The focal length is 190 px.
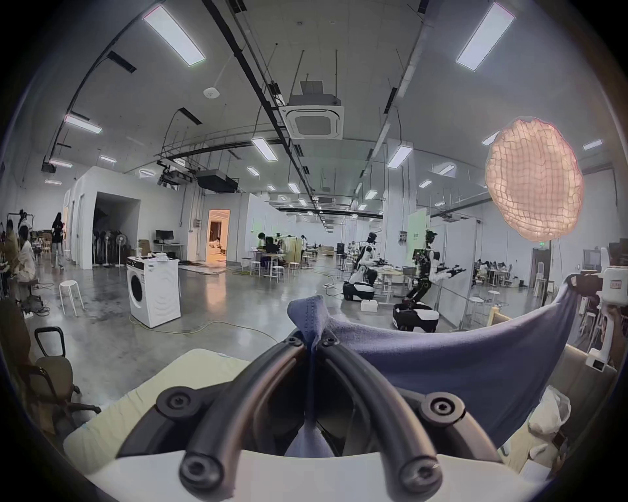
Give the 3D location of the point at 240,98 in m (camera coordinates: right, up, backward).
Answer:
(-2.076, 4.292, -3.728)

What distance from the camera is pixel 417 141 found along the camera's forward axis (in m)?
5.13

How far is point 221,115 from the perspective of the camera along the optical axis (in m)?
4.43

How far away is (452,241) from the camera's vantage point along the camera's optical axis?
2722mm

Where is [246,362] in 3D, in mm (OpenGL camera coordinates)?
(-401, -648, -915)

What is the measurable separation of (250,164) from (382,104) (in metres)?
5.52

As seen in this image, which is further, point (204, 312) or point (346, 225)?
point (346, 225)

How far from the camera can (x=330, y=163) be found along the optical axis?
754.9cm

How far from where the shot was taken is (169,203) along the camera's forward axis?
566.6 centimetres

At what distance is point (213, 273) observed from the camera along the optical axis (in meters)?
5.27

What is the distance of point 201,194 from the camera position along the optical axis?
6546mm

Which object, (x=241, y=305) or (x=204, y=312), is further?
(x=241, y=305)

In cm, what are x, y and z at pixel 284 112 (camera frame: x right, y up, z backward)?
(-48.2, 224.6, -242.2)

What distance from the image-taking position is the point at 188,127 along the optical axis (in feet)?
15.45

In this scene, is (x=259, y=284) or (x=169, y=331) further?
(x=259, y=284)

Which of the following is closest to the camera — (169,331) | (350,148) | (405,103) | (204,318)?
(169,331)

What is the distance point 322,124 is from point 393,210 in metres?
4.05

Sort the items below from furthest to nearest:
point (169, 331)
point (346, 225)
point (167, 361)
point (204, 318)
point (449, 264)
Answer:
1. point (346, 225)
2. point (449, 264)
3. point (204, 318)
4. point (169, 331)
5. point (167, 361)

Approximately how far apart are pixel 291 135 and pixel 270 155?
1.39 metres

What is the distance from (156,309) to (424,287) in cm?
366.7

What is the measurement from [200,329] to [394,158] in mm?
5098

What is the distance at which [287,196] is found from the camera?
24.815 ft

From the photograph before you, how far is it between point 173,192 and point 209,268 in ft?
11.47
